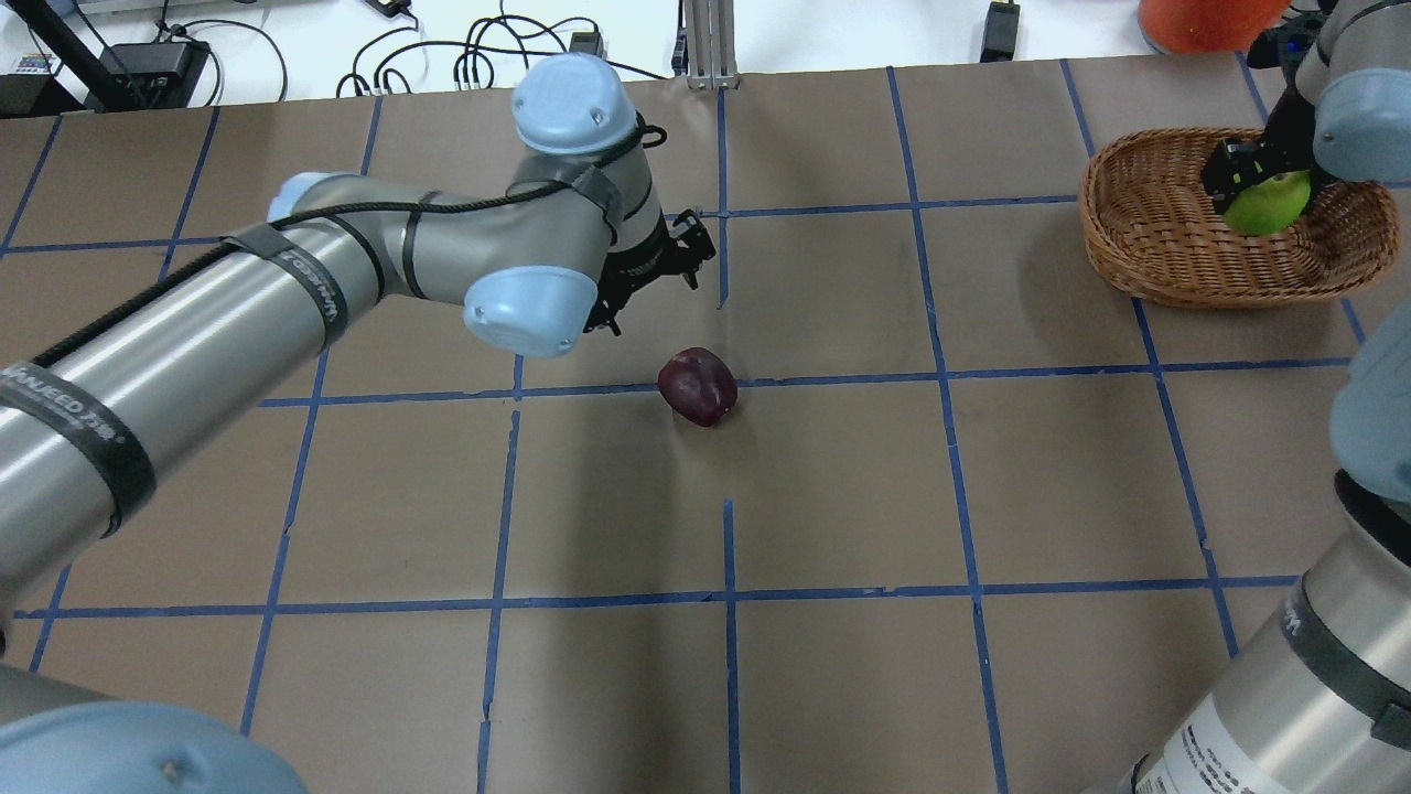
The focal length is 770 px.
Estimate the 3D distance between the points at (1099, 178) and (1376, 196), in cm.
29.2
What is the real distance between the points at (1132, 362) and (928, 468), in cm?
26.9
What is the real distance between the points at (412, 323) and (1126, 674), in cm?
86.5
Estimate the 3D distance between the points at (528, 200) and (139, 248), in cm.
82.9
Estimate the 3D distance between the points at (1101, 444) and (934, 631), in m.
0.28
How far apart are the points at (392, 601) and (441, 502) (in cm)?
11.2
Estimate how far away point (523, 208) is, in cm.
48.8
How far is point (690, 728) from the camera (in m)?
0.73
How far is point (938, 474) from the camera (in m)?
0.83
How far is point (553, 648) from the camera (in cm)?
77.3
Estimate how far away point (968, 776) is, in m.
0.70
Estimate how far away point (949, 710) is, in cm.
73.0
